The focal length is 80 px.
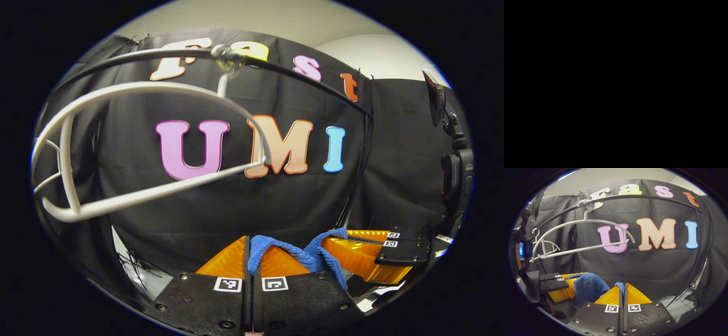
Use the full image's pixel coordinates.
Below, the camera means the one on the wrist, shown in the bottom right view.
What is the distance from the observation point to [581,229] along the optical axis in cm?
78.7

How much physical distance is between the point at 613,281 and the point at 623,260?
32.3 cm

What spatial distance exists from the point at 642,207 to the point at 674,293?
119.1 cm

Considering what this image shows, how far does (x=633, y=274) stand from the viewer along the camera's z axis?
27.52 inches

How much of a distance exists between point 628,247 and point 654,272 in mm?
363

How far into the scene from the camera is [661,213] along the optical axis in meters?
0.460

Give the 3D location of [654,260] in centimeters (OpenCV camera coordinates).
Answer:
(33.6, 8.5, 59.9)

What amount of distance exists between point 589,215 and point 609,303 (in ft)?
2.878

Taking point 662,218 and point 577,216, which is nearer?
point 662,218

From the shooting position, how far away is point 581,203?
0.170m

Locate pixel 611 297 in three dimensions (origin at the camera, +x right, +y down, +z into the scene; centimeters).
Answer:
(-0.8, 7.3, 8.6)

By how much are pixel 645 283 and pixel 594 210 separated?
3.411ft

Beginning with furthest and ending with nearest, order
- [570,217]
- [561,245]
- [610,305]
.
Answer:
[570,217] > [561,245] > [610,305]

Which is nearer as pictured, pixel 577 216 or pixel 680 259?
pixel 680 259

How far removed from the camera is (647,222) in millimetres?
520

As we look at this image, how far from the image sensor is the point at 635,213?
543 mm

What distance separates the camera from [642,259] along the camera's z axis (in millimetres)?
639

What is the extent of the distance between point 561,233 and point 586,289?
2.686 feet

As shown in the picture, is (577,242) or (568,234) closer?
(568,234)

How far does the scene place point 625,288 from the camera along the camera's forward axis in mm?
115

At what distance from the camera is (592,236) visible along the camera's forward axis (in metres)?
0.760

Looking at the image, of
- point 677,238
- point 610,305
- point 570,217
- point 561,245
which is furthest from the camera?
point 570,217

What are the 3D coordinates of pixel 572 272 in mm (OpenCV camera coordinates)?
(-537, 271, 756)
